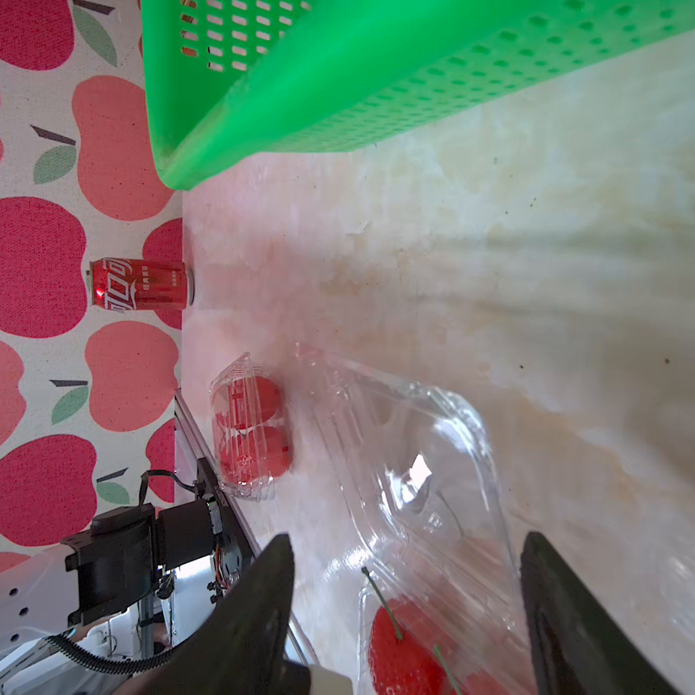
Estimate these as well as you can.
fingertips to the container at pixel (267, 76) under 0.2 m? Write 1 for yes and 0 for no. 1
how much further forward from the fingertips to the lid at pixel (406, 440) About 3.7 in
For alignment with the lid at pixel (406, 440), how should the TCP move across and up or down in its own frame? Right 0.1 in, down 1.7 in
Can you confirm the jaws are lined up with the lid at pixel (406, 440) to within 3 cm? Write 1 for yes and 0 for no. 0
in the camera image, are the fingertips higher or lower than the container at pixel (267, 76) Lower
